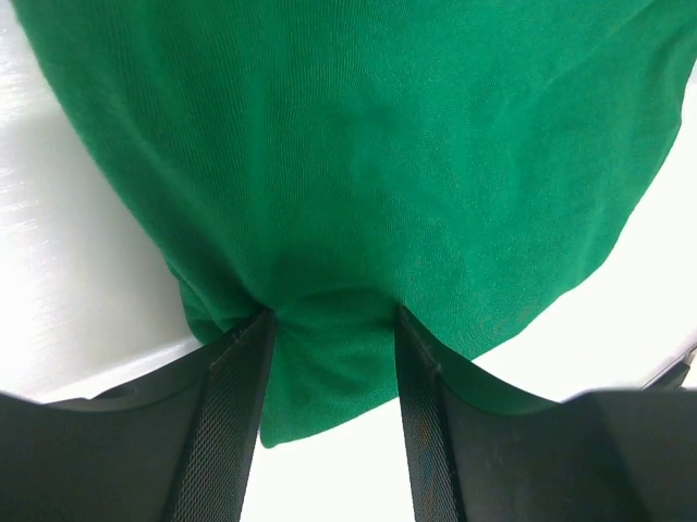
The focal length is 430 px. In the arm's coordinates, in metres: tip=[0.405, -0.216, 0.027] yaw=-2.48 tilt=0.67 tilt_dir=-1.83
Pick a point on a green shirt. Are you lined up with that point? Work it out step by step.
Green shirt: at (370, 152)
Spot straight below the gripper: (331, 312)
Offset right in the picture ≈ 0.009 m
Offset up in the picture ≈ 0.056 m
Picture right, in the arm's axes = (cos(yaw), sin(yaw)) = (cos(-2.48), sin(-2.48)) = (-0.789, -0.614)
Picture up, in the arm's axes = (-sin(yaw), cos(yaw)) = (0.614, -0.789)
Move = offset right × picture right + offset up × picture up = 0.009 × (-0.789, -0.614) + 0.056 × (0.614, -0.789) = (0.027, -0.050) m
New position = tip + move = (0.405, -0.216) + (0.027, -0.050) = (0.432, -0.266) m
Length of the move = √(0.027² + (-0.050)²) = 0.057 m
Lined up (within 0.02 m)? 0.057 ≥ 0.02, so no
